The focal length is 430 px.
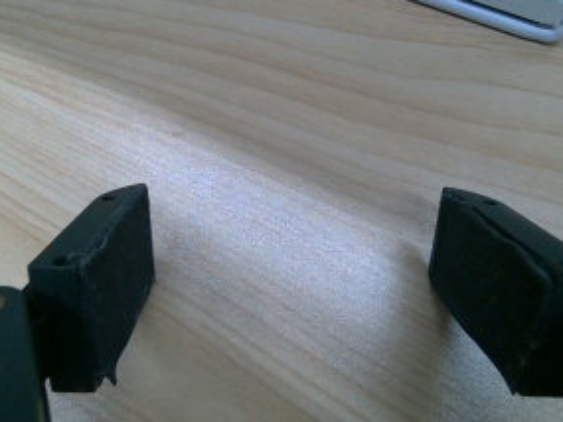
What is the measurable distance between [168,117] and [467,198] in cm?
8.4

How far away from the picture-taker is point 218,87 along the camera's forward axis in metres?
0.132

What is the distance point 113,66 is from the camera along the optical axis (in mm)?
134

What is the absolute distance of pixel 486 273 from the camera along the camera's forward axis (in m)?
0.077

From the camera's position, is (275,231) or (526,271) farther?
(275,231)

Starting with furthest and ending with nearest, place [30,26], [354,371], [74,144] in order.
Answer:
[30,26] → [74,144] → [354,371]

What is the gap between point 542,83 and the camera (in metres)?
0.139

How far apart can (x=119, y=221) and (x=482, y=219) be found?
0.065m

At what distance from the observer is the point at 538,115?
13.3 cm

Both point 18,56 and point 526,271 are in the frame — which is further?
point 18,56

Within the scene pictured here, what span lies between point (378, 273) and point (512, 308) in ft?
0.126

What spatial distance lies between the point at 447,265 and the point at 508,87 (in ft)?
0.264

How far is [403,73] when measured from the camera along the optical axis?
0.454ft

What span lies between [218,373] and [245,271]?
0.024 metres

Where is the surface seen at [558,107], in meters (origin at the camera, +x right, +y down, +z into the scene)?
(0.085, -0.032, 0.135)

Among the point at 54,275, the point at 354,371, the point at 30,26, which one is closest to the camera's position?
the point at 54,275

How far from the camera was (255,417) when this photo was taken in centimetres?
9.1

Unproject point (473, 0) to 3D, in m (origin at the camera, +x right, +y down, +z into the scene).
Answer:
(0.064, -0.071, 0.145)

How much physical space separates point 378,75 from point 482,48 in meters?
0.039

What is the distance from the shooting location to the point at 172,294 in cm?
10.2

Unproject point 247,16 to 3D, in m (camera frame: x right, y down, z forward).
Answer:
(-0.012, -0.068, 0.148)

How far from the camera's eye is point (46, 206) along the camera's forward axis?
11.0 cm
